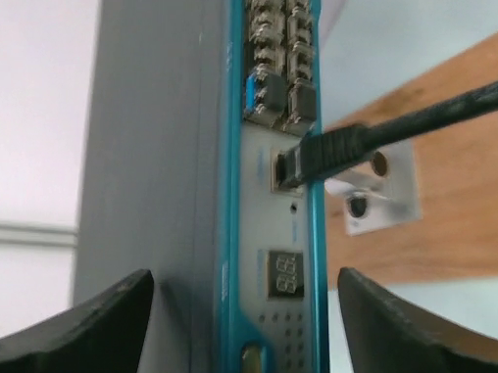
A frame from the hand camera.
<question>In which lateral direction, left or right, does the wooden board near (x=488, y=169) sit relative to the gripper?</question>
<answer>right</answer>
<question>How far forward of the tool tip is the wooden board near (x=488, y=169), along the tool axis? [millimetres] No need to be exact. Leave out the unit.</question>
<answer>169</answer>
